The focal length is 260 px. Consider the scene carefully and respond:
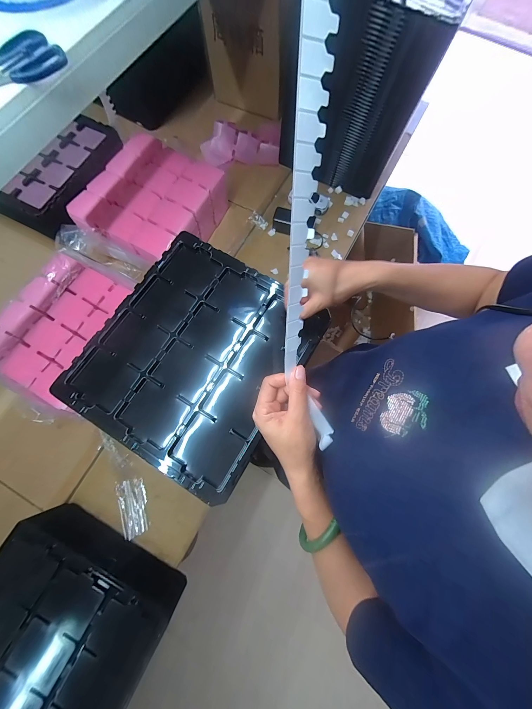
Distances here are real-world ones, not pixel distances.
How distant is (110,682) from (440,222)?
1.909 m

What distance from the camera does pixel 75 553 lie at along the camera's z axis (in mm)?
479

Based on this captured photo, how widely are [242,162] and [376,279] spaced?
763mm

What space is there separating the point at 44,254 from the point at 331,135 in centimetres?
90.6

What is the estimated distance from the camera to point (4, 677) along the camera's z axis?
416 millimetres

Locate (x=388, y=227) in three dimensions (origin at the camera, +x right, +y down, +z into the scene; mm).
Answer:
(523, -546, 1096)

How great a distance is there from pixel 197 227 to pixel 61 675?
37.20 inches

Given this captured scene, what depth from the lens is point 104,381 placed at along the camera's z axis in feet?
1.590

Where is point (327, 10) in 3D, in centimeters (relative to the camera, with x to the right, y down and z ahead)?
(4.4, -24.7, 18.4)

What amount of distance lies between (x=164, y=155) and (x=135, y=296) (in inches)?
19.46

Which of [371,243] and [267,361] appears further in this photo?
[371,243]

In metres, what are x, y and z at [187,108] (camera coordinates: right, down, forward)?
(-0.290, -0.911, 0.945)

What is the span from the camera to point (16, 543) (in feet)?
1.490

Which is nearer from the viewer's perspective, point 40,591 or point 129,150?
point 40,591

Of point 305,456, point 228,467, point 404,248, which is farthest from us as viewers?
point 404,248

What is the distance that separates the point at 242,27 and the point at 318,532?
3.943ft

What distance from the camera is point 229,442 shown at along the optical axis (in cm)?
40.8

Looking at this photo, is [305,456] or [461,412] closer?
[461,412]

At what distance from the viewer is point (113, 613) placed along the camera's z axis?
450 millimetres

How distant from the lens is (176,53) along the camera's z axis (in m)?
0.809

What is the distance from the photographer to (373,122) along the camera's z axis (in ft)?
2.282

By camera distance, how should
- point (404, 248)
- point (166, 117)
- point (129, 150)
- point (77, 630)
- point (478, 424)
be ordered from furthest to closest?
point (404, 248), point (166, 117), point (129, 150), point (77, 630), point (478, 424)

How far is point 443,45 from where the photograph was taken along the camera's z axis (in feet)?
1.696
